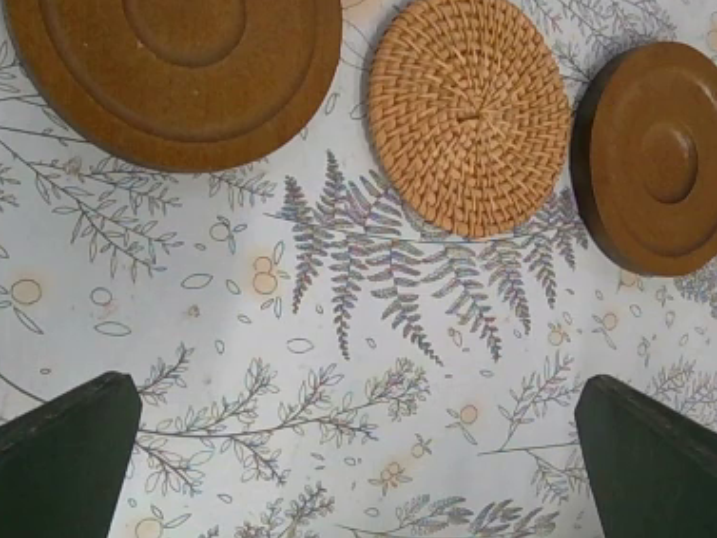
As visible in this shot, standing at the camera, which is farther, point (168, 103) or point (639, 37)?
point (639, 37)

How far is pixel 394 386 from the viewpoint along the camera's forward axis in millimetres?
291

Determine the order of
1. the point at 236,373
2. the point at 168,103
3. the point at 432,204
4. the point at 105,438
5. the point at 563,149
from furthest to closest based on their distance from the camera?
the point at 563,149, the point at 432,204, the point at 236,373, the point at 168,103, the point at 105,438

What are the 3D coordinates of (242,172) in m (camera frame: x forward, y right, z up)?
(0.261, -0.040, 0.034)

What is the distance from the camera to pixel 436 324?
299 mm

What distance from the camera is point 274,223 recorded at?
0.27 m

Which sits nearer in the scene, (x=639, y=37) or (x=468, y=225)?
(x=468, y=225)

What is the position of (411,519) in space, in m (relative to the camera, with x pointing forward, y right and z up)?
(0.295, 0.022, -0.102)

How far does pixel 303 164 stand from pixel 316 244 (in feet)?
0.10

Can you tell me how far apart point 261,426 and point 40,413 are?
152mm

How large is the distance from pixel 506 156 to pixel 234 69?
11.8 centimetres

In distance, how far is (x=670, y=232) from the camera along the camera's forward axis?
1.137 feet

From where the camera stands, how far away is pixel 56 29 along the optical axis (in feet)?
0.73

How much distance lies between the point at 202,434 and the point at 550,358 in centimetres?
15.8

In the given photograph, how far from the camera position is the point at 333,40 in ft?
0.87

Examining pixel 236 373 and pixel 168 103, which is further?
pixel 236 373

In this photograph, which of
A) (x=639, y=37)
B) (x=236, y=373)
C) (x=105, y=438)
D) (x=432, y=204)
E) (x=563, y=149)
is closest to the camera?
(x=105, y=438)

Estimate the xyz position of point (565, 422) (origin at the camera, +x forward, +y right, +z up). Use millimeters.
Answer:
(332, 94, -70)

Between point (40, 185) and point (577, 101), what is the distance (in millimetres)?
225

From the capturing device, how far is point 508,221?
30.8 centimetres

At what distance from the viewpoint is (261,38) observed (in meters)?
0.25

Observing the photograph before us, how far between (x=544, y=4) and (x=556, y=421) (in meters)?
0.18

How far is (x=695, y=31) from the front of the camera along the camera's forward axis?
1.199 ft
